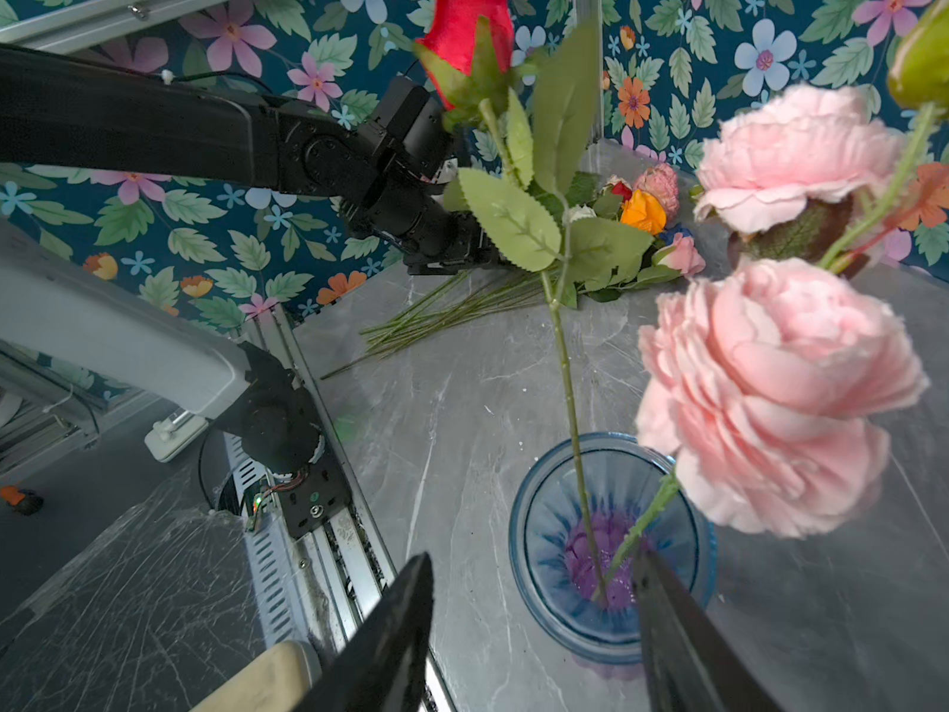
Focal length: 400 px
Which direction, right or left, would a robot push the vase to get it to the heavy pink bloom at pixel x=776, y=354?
Right
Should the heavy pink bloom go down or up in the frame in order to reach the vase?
Down
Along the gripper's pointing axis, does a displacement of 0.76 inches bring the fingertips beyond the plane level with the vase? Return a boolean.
False
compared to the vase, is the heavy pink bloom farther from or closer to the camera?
Closer
